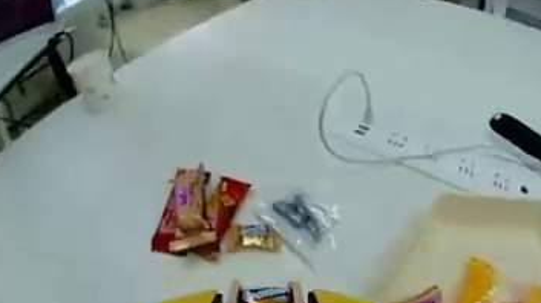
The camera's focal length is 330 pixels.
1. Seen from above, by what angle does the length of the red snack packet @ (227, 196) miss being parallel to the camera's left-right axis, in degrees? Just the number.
71
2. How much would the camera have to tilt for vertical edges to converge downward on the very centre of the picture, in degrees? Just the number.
48
